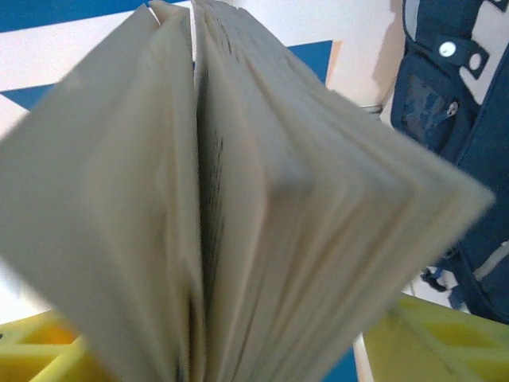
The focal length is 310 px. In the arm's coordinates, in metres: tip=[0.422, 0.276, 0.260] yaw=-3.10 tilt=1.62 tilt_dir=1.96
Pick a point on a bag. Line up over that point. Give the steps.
Bag: at (451, 91)
Going straight down, the gripper lands: right of the picture
Error right in the picture ≈ 0.103 m, ignoring height (the point only appears left of the landing spot because of the viewpoint)
Error up in the picture ≈ -0.263 m
Picture right, in the arm's axes = (cos(yaw), sin(yaw)) = (cos(-3.10), sin(-3.10)) = (-0.999, -0.042)
Picture up, in the arm's axes = (-sin(yaw), cos(yaw)) = (0.042, -0.999)
Move = error right · picture right + error up · picture up = 0.103 · (-0.999, -0.042) + (-0.263) · (0.042, -0.999) = (-0.114, 0.258) m
New position = tip + move = (0.422, 0.276) + (-0.114, 0.258) = (0.308, 0.534) m
Length of the move = √((-0.114)² + 0.258²) = 0.282 m
Lined up to begin with (within 0.02 m)? 0.282 ≥ 0.02, so no
